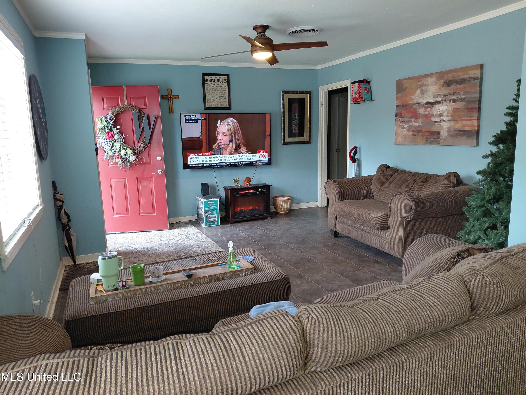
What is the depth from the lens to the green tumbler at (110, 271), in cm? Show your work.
Opposite edges: (109, 251), (113, 290)
True span across the view ≈ 23.3 cm
Span in pixels = √((113 - 109)² + (290 - 251)²) = 39 px
Focal length ≈ 380 px
Depth = focal length · true span / span in pixels = 380 · 23.3 / 39 = 227.0 cm
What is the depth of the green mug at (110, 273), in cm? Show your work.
Opposite edges: (109, 251), (112, 290)
True span across the view ≈ 23.3 cm
Span in pixels = √((112 - 109)² + (290 - 251)²) = 39 px
Depth = focal length · true span / span in pixels = 380 · 23.3 / 39 = 227.0 cm
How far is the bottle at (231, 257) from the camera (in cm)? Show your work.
Opposite edges: (231, 240), (231, 269)
True span across the view ≈ 19.5 cm
Span in pixels = 269 - 240 = 29 px
Depth = focal length · true span / span in pixels = 380 · 19.5 / 29 = 255.5 cm
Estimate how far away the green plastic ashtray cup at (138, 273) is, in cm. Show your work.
Opposite edges: (137, 264), (137, 285)
True span across the view ≈ 13.2 cm
Span in pixels = 285 - 264 = 21 px
Depth = focal length · true span / span in pixels = 380 · 13.2 / 21 = 238.9 cm
